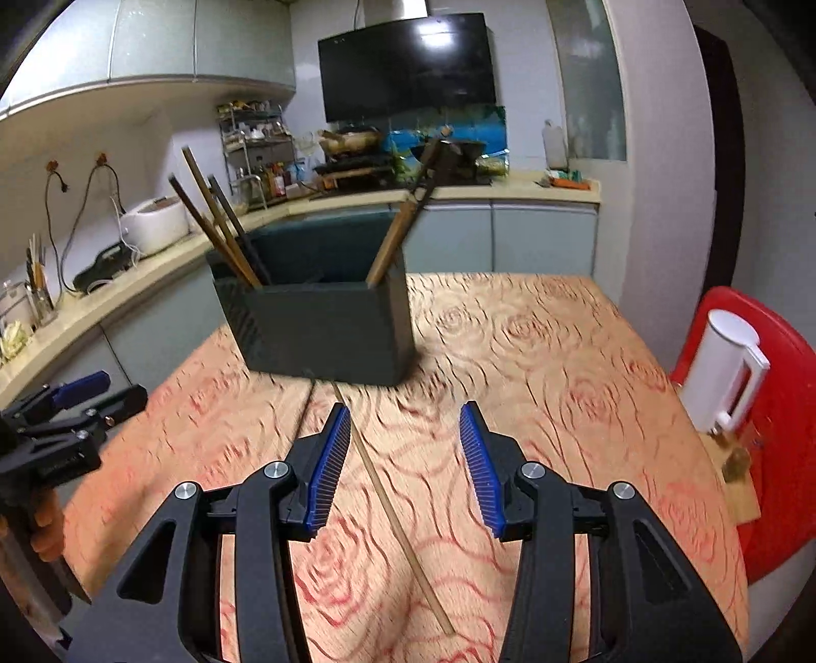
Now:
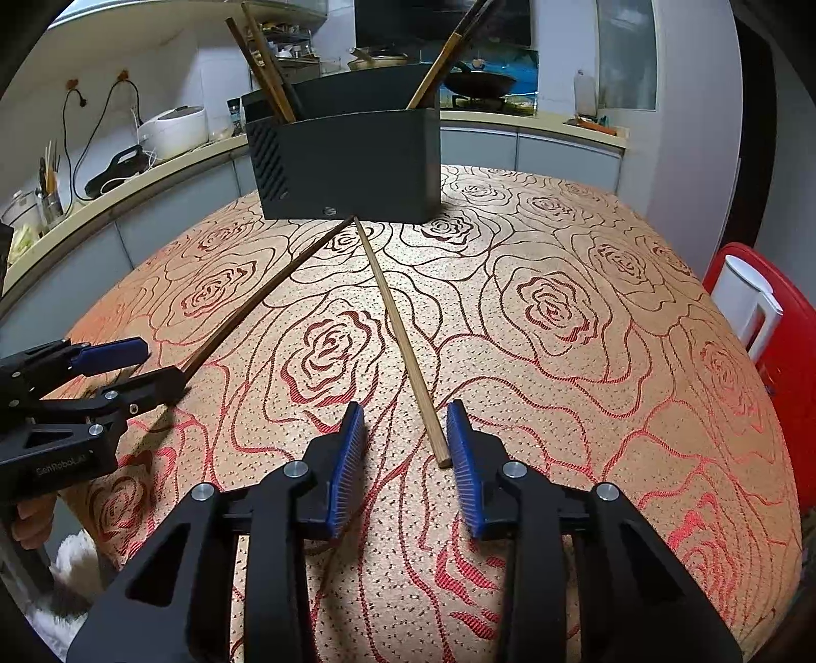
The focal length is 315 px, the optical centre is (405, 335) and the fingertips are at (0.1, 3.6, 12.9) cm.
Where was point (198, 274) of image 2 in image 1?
[197, 446]
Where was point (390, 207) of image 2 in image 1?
[364, 371]
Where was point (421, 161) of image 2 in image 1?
[389, 331]
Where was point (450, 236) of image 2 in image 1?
[424, 406]
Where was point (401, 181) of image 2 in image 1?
[372, 350]
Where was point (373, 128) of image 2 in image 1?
[338, 303]
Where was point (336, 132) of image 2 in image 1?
[302, 305]
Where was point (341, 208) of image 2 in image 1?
[318, 370]
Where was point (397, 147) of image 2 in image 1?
[364, 322]
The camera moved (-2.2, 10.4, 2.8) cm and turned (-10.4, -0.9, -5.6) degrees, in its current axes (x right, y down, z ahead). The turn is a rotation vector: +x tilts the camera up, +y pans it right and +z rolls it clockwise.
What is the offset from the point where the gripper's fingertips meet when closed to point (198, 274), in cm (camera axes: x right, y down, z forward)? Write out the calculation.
In image 1: (197, 446)
Lens distortion: too large to triangulate
Depth: about 24.9 cm
Right of the camera: about -19.8 cm
Down from the camera: about -5.8 cm
Offset = (right, down, depth) - fingertips = (-19.8, -5.8, 24.9) - (0.1, 3.6, 12.9) = (-19.9, -9.4, 12.0) cm
Is that point where the fingertips would close? no
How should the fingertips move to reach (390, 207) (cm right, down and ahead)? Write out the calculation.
In image 1: (364, 371)
Lens distortion: too large to triangulate
Depth: about 28.8 cm
Right of the camera: about -1.5 cm
Down from the camera: about -12.4 cm
Offset = (right, down, depth) - fingertips = (-1.5, -12.4, 28.8) - (0.1, 3.6, 12.9) = (-1.6, -16.0, 15.9) cm
Is that point where the fingertips would close? no
